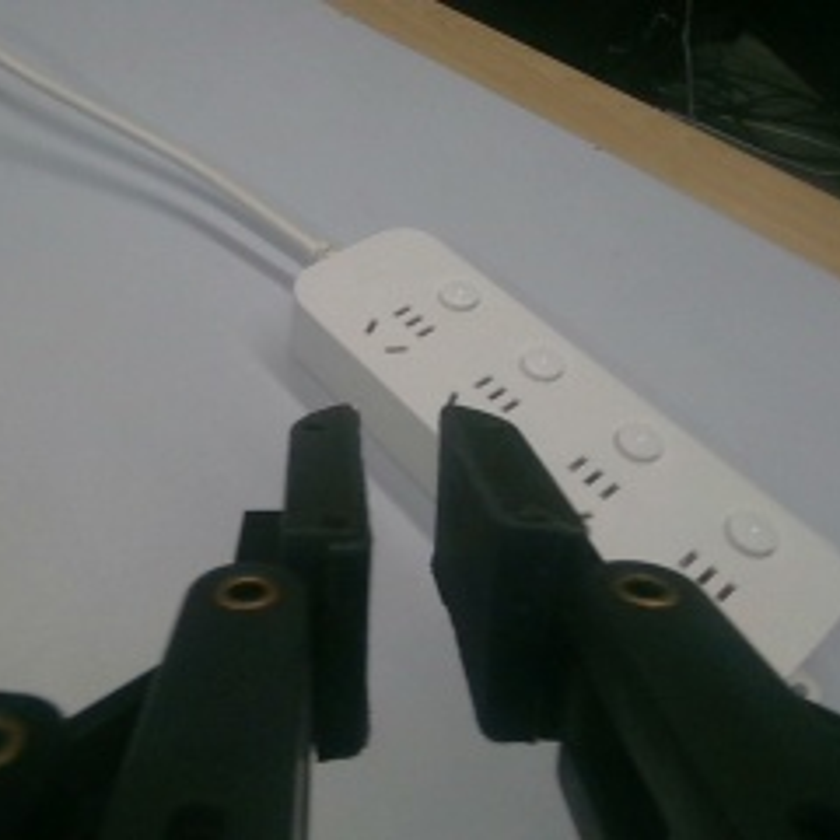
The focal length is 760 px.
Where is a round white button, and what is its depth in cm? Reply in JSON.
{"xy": [456, 295], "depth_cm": 27.9}
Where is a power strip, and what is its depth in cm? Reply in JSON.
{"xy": [414, 341], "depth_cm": 26.7}
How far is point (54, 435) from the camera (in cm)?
27.4
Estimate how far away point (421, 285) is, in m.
0.28
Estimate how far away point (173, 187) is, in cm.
36.9
